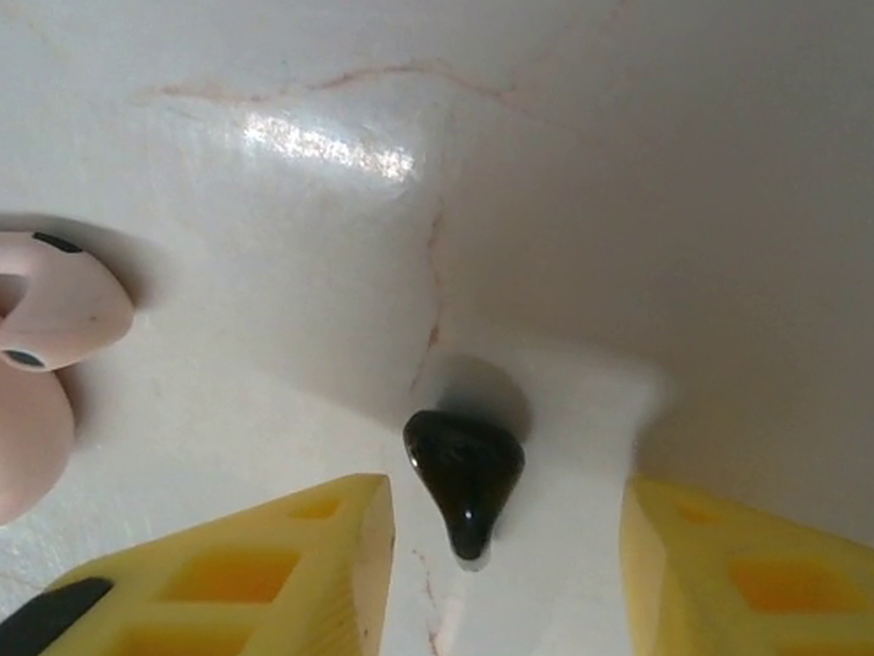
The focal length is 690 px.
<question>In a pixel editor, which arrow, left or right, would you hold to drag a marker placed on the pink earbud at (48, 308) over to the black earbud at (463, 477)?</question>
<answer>right</answer>
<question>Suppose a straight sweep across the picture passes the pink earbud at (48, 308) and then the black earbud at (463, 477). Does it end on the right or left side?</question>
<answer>right</answer>
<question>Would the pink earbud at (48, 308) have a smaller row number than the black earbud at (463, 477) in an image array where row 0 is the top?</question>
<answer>yes</answer>
